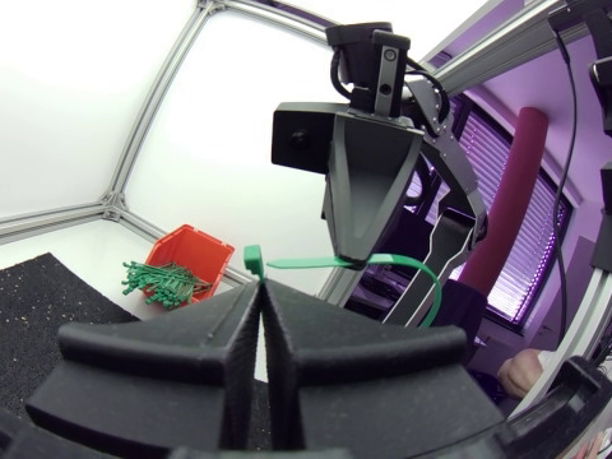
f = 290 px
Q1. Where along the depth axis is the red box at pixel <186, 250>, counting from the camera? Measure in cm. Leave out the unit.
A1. 68.5

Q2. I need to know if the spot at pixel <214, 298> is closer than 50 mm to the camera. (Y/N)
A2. N

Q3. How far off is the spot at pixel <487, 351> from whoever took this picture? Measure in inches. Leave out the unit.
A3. 99.8

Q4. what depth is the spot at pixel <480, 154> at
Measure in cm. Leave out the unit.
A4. 255.3

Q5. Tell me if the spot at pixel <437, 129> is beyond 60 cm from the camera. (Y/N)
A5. N

